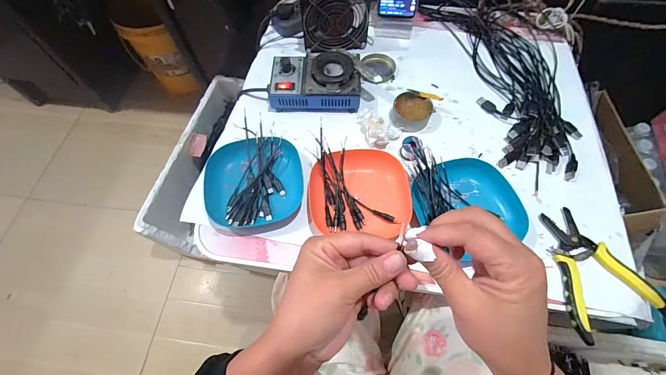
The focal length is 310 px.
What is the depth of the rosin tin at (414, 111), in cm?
51.4
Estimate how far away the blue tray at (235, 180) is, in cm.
45.5
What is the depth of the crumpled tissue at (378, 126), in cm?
50.1
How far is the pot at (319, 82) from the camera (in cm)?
52.9
